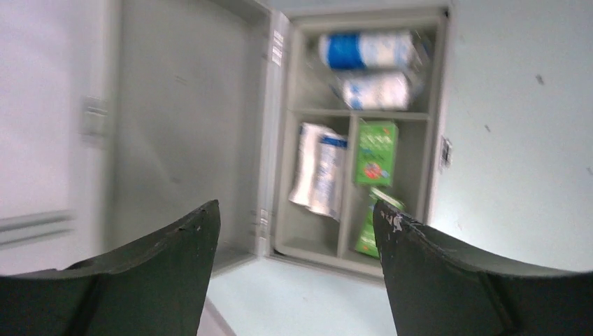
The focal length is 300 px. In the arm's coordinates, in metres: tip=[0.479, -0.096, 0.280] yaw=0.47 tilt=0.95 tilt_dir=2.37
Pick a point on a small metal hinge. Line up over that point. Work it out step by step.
Small metal hinge: pixel (445, 146)
Going straight down, the gripper lands at: (367, 187)
Offset right in the image ≈ 0.071 m
Offset up in the image ≈ 0.037 m
Image right, in the arm's axes = (cos(yaw), sin(yaw)) = (cos(0.47), sin(0.47)) = (0.892, 0.453)
Image up, in the arm's axes = (-sin(yaw), cos(yaw)) = (-0.453, 0.892)
Move = offset right × image right + offset up × image up = 0.071 × (0.892, 0.453) + 0.037 × (-0.453, 0.892) = (0.047, 0.065) m
New position = tip + move = (0.479, -0.096) + (0.047, 0.065) = (0.526, -0.031) m
Length of the move = √(0.047² + 0.065²) = 0.080 m
Already lined up (within 0.02 m)? 0.080 ≥ 0.02, so no
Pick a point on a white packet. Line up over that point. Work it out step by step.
White packet: pixel (314, 131)
Going straight down, the gripper lands at: (367, 187)
Offset right in the image ≈ -0.053 m
Offset up in the image ≈ 0.058 m
Image right, in the arm's axes = (cos(yaw), sin(yaw)) = (cos(0.47), sin(0.47)) = (0.892, 0.453)
Image up, in the arm's axes = (-sin(yaw), cos(yaw)) = (-0.453, 0.892)
Move = offset right × image right + offset up × image up = -0.053 × (0.892, 0.453) + 0.058 × (-0.453, 0.892) = (-0.074, 0.028) m
New position = tip + move = (0.479, -0.096) + (-0.074, 0.028) = (0.405, -0.068) m
Length of the move = √((-0.074)² + 0.028²) = 0.079 m
Already lined up (within 0.02 m)? 0.079 ≥ 0.02, so no
